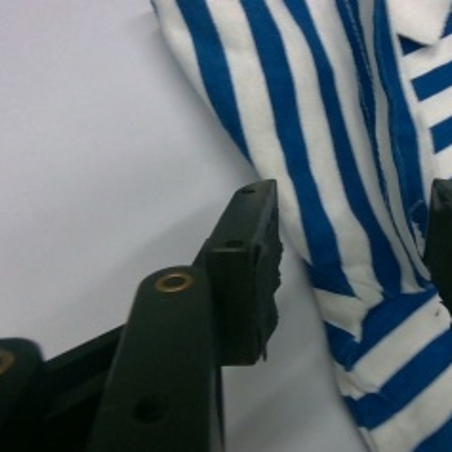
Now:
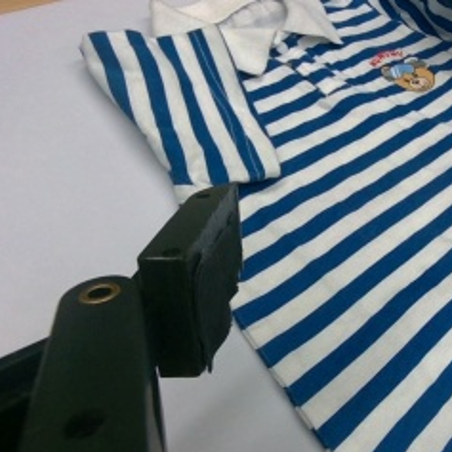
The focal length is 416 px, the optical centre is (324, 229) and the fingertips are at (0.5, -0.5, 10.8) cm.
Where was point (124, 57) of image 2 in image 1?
[227, 23]
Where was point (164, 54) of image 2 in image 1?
[293, 18]
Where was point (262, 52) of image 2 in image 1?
[439, 1]
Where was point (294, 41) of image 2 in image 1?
out of view
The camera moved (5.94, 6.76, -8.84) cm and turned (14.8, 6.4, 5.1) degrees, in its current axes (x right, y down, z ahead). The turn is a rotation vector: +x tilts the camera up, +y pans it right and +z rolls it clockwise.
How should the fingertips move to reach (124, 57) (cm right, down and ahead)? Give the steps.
In image 1: (227, 23)
Lens distortion: small
Corrected for the turn = (227, 23) rotated by (-14.8, -6.4, -5.1) degrees = (174, 150)
Disparity in y = 150 - 57 = 93 px
Pixels from centre = 150 - 229 = -79 px
Depth = (focal length * move down - pixels from centre * move ahead) / disparity = (416 * 6.76 - (-79) * (-8.84)) / 93 = (2812.16 - 698.36) / 93 = 2113.8 / 93 = 22.7 cm
Right of the camera = (x - centre x) * depth / focal length = (124 - 324) * 22.7 / 416 = -10.9 cm
Down from the camera = (y - centre y) * depth / focal length = (57 - 229) * 22.7 / 416 = -9.4 cm
Offset = (right, down, depth) - fingertips = (-10.9, -9.4, 22.7) - (0.5, -0.5, 10.8) = (-11.4, -8.9, 11.9) cm
Between the fingers? no
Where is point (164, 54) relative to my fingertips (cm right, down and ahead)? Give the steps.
In image 1: (293, 18)
Lens distortion: small
Corrected for the turn = (293, 18) rotated by (-14.8, -6.4, -5.1) degrees = (238, 143)
Disparity in y = 143 - 54 = 89 px
Pixels from centre = 143 - 229 = -86 px
Depth = (focal length * move down - pixels from centre * move ahead) / disparity = (416 * 6.76 - (-86) * (-8.84)) / 89 = (2812.16 - 760.24) / 89 = 2051.92 / 89 = 23.1 cm
Right of the camera = (x - centre x) * depth / focal length = (164 - 324) * 23.1 / 416 = -8.9 cm
Down from the camera = (y - centre y) * depth / focal length = (54 - 229) * 23.1 / 416 = -9.7 cm
Offset = (right, down, depth) - fingertips = (-8.9, -9.7, 23.1) - (0.5, -0.5, 10.8) = (-9.4, -9.2, 12.3) cm
Between the fingers? no
